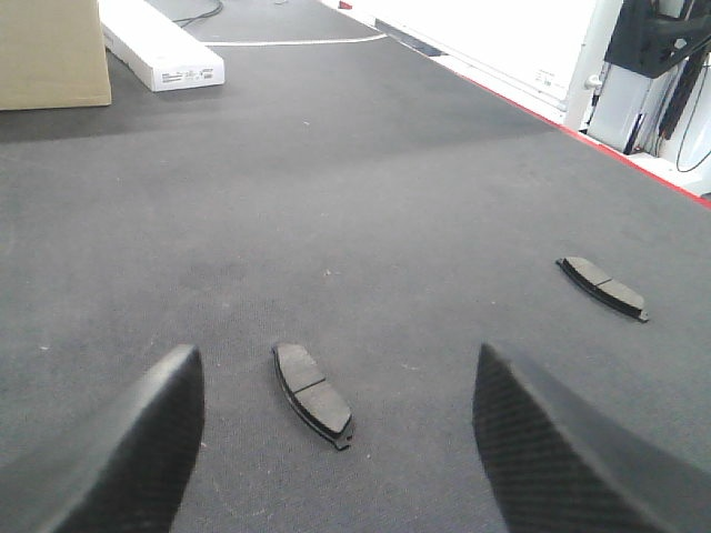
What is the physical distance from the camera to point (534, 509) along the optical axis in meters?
0.093

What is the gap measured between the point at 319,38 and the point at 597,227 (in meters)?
0.929

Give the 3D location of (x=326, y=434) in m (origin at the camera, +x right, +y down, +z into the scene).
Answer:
(-0.012, 0.150, 0.428)

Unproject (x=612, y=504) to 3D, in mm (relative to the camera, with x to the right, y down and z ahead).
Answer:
(35, 34, 71)

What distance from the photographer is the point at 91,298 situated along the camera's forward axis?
1.749ft

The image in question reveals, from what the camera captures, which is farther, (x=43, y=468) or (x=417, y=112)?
(x=417, y=112)

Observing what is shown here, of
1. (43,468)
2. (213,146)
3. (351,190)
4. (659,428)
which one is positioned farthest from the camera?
(213,146)

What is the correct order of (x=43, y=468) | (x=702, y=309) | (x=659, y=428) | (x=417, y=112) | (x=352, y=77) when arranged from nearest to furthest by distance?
(x=43, y=468) < (x=659, y=428) < (x=702, y=309) < (x=417, y=112) < (x=352, y=77)

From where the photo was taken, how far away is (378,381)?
0.482 meters

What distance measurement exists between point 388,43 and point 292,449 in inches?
48.42

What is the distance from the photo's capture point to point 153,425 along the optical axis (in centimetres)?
9.6

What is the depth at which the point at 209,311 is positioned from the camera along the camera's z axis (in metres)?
0.534

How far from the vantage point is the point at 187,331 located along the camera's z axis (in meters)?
0.508

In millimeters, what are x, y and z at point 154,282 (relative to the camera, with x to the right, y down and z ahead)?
(-190, 41, 561)

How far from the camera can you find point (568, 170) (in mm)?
889

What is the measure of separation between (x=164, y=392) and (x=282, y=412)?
36.0 cm

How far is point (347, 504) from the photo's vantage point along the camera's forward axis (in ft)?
1.273

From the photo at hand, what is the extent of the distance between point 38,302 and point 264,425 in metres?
0.257

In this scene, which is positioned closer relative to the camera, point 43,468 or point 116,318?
point 43,468

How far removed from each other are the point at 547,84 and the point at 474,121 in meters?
0.196

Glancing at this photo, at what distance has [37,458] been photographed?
0.264 ft

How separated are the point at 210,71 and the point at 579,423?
41.30 inches
